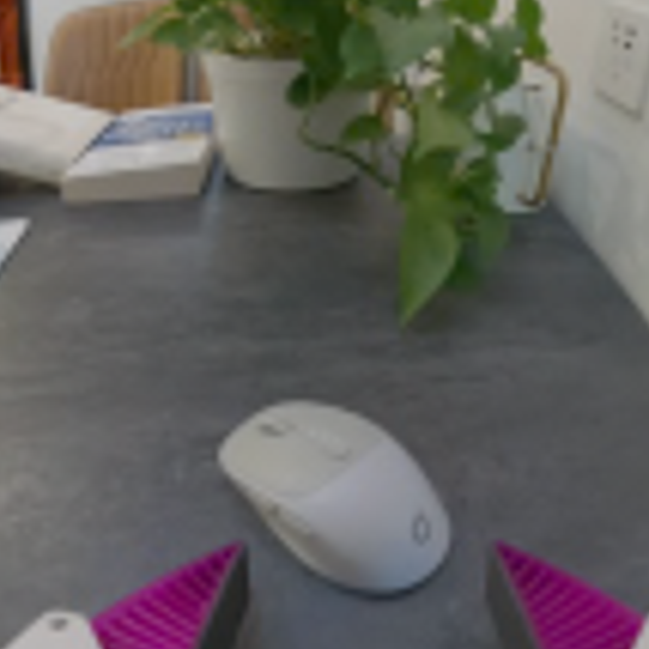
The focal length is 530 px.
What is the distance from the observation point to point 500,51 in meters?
0.292

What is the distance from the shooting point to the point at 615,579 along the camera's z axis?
0.636 ft

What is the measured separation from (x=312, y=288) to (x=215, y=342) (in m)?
0.081

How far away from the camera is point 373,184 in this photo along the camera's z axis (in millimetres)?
495

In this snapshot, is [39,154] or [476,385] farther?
[39,154]

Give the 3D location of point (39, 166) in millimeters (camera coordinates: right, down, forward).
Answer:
(-289, -160, 463)

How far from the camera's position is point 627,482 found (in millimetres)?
237

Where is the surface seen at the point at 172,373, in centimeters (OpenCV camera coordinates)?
(-8.6, 2.7, 29.3)

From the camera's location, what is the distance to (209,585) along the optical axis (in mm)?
125

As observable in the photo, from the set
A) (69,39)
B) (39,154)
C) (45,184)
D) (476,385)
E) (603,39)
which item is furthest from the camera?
(69,39)

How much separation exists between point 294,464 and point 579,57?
0.460m

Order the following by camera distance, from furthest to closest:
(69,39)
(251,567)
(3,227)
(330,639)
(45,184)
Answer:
(69,39)
(45,184)
(3,227)
(251,567)
(330,639)

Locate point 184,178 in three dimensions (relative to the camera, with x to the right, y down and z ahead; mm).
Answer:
(-127, -132, 457)

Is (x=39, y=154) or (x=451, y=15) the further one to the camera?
(x=39, y=154)

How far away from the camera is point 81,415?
264 mm

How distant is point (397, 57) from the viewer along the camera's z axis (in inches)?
10.30

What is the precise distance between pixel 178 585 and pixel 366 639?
97mm

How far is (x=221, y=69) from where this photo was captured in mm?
400

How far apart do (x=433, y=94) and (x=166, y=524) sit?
27.3 cm

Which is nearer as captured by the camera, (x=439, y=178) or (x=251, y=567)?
(x=251, y=567)

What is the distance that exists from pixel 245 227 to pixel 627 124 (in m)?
0.328

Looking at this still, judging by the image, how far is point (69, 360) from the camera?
11.69 inches

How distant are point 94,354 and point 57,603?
0.158m
